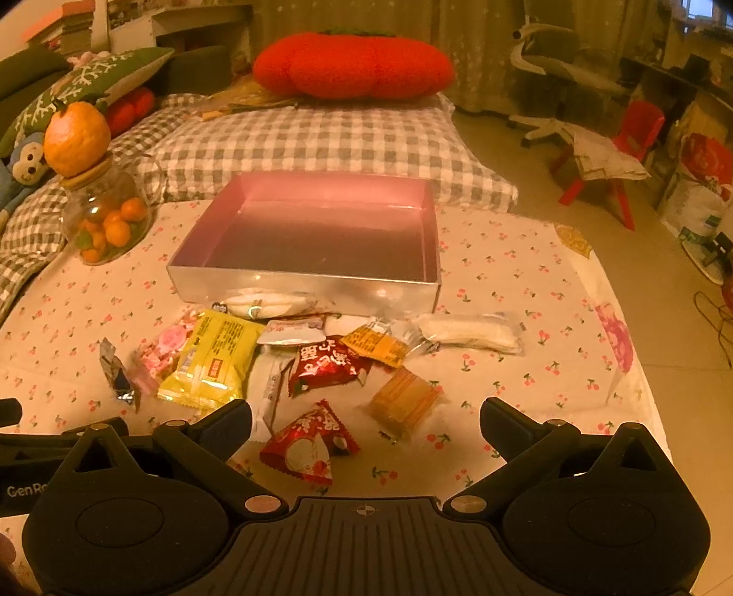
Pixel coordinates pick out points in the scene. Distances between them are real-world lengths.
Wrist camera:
The distance of pixel (230, 30) from pixel (450, 215) is about 205.1 cm.
Relative to the camera, pixel (301, 468) sits at a depth of 19.1 cm.
The estimated depth of pixel (313, 186) from the camera is 44.4 cm.
The range from the camera to pixel (450, 215) is 44.4 cm.
The distance from the camera to pixel (337, 367) is 25.0 cm.
